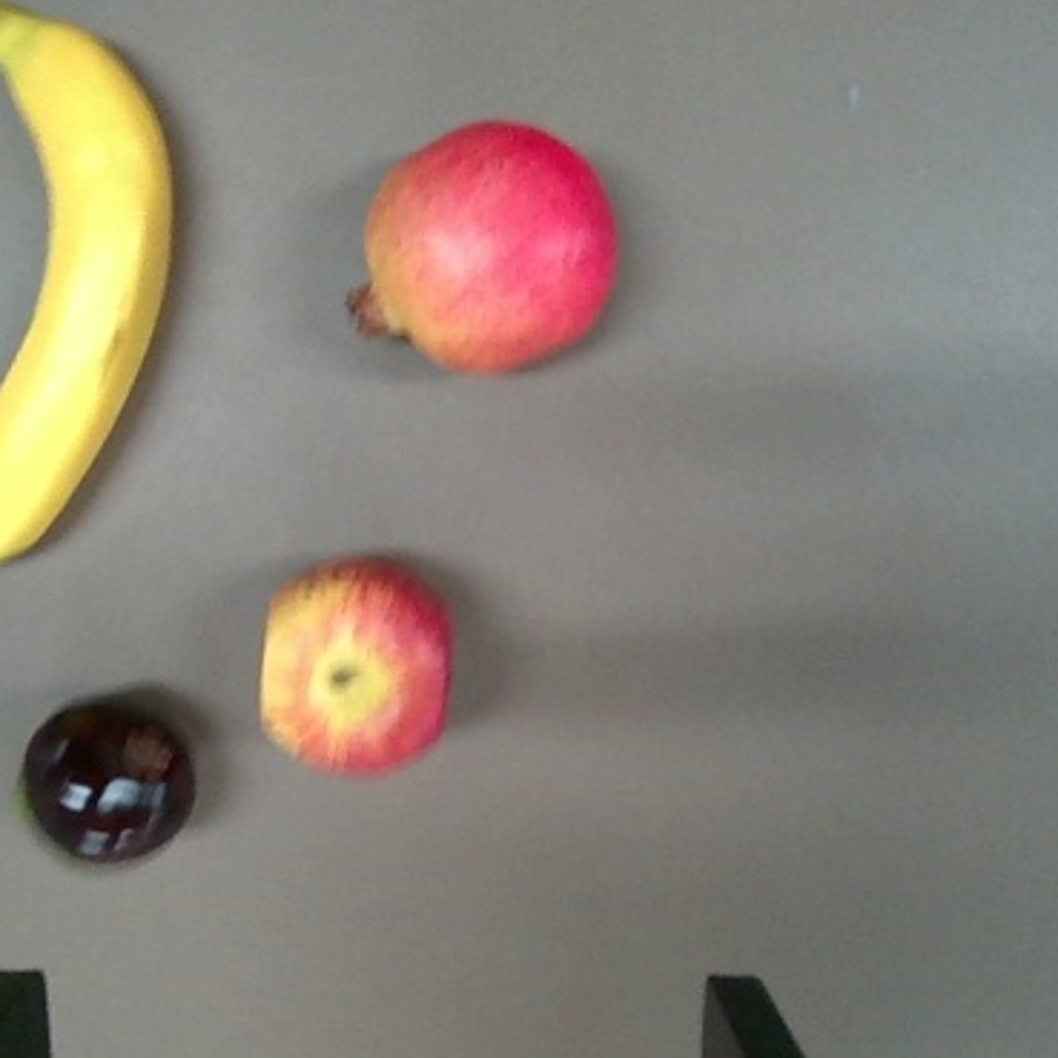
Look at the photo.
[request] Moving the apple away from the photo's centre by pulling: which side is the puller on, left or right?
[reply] left
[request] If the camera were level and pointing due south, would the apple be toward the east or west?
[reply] east
